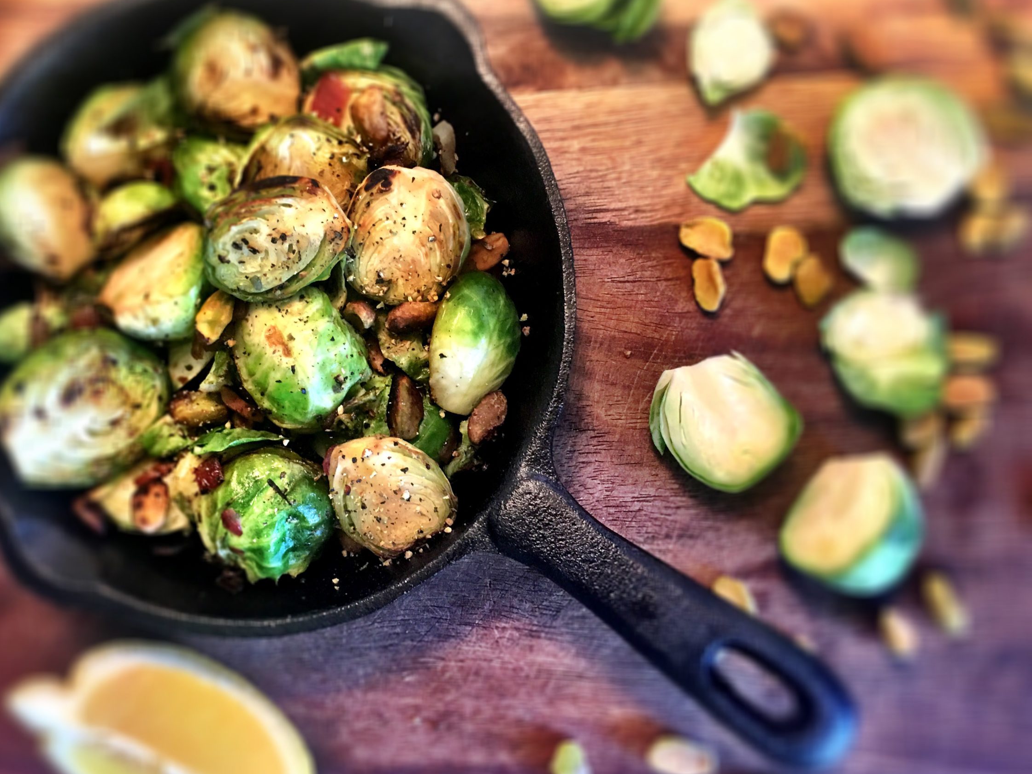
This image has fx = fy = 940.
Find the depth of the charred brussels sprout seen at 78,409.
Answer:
Approximately 24.6cm.
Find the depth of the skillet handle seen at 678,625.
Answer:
Approximately 20.1cm.
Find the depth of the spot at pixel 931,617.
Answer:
Approximately 19.8cm.
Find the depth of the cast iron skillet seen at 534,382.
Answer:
Approximately 22.0cm.
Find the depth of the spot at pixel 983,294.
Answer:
Approximately 18.6cm.
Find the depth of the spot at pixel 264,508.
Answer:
Approximately 22.4cm.
